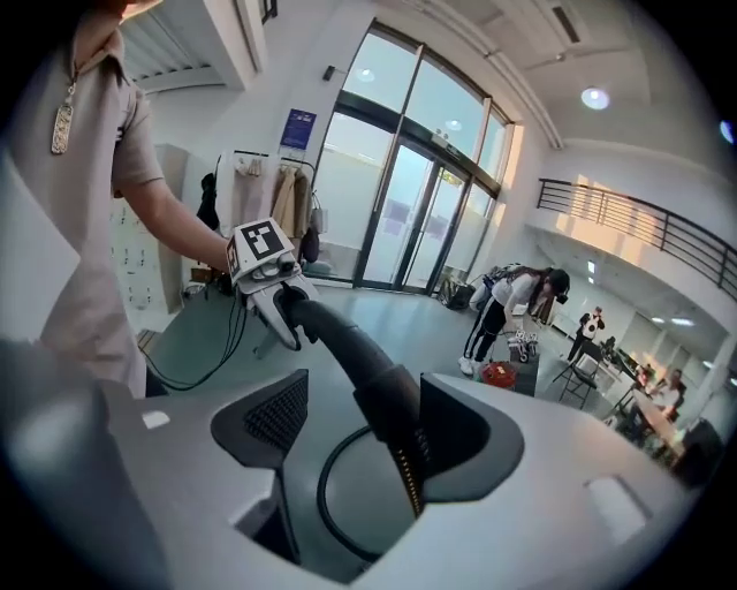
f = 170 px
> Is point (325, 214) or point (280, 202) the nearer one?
point (280, 202)
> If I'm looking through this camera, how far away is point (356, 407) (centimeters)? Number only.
102
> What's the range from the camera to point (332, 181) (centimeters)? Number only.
210
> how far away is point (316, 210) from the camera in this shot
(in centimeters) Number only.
170
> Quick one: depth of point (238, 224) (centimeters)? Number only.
163
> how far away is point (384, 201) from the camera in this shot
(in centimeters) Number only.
241
